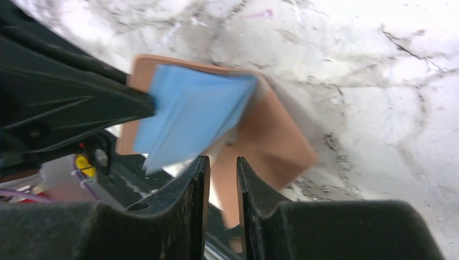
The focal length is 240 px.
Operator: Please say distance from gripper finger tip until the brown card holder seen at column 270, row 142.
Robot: I'd put it at 50 mm.
